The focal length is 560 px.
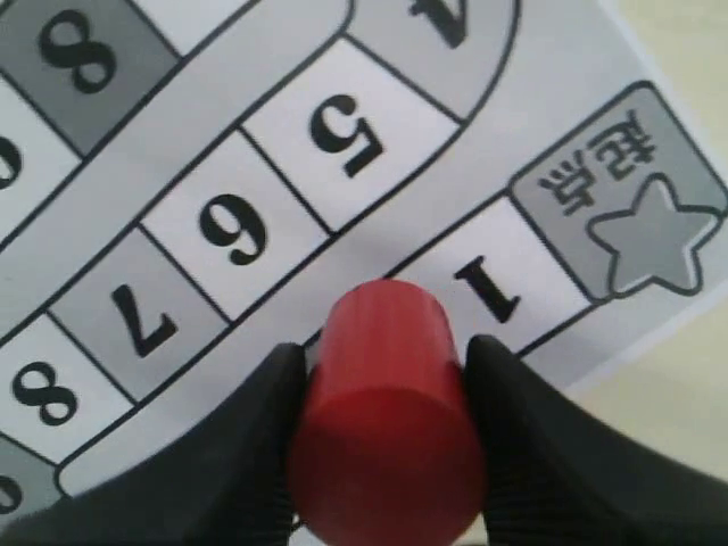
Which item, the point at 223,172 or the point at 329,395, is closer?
the point at 329,395

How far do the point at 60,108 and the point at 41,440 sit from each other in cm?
11.6

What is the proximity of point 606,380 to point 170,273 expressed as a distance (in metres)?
0.147

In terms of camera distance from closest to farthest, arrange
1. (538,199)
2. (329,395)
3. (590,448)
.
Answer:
1. (590,448)
2. (329,395)
3. (538,199)

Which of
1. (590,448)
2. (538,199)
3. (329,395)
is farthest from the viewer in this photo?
(538,199)

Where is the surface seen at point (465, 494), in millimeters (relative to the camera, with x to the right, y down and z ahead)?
(18, 42, 97)

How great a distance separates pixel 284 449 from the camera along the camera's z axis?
0.315 ft

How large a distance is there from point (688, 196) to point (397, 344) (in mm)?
118

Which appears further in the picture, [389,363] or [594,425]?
[389,363]

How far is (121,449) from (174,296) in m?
0.061

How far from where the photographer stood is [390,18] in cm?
16.6

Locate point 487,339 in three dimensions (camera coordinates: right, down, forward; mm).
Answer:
(25, 18, 115)

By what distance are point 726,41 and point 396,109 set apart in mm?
96

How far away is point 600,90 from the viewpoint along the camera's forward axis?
6.59 inches

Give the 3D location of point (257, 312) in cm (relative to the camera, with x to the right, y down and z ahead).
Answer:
(-3.5, 2.0, 18.7)

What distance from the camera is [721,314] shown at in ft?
0.585

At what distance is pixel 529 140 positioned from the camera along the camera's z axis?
0.562 feet

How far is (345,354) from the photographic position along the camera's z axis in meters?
0.108

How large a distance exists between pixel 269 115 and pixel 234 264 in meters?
0.049

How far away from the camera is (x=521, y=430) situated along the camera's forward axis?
0.264 feet

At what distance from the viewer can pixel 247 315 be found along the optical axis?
0.187m

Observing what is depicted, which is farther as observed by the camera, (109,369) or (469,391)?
(109,369)

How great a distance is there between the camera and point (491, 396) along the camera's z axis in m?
0.096
